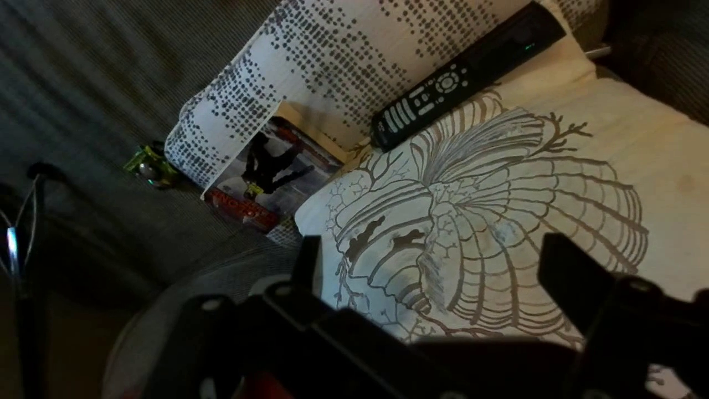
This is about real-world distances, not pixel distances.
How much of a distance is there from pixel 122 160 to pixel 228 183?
319 mm

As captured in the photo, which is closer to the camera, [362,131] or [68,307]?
[362,131]

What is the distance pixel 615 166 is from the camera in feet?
1.064

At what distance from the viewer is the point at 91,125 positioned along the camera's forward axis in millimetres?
687

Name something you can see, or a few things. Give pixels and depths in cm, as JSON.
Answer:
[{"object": "paperback book", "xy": [277, 172], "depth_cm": 50.6}]

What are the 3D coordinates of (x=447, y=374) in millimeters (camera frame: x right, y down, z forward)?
(17, 32, 75)

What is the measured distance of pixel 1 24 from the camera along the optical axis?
1.993 ft

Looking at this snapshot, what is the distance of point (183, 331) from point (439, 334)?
26.6 cm

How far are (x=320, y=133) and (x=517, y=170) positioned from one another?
0.241m

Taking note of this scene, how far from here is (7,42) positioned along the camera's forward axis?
2.033 ft

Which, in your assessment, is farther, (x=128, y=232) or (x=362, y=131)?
(x=128, y=232)

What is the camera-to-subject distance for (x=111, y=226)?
2.573ft

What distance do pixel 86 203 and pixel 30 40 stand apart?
287 mm

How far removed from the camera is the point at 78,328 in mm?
779

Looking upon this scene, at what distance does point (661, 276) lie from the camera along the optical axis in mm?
287

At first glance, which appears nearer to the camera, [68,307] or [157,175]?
[157,175]

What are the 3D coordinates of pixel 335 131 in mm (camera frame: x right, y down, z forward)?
(-26, -88, 505)

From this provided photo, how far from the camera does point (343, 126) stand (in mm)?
502
